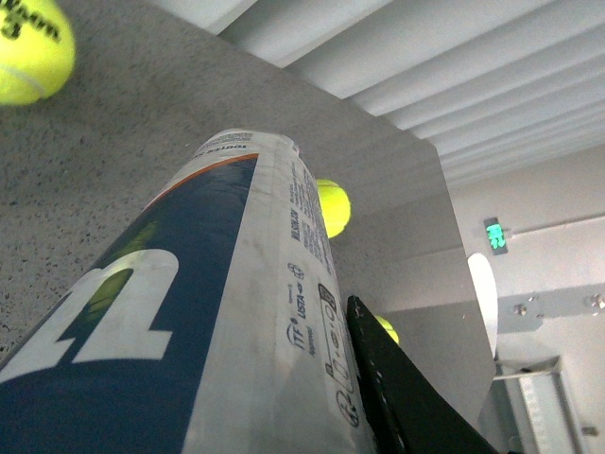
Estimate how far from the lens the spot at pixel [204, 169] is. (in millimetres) 116
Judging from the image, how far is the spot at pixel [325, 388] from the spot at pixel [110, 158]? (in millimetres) 260
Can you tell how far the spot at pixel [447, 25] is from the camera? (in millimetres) 494
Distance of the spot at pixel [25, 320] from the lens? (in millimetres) 204
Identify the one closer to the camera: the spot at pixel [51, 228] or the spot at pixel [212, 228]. spot at pixel [212, 228]
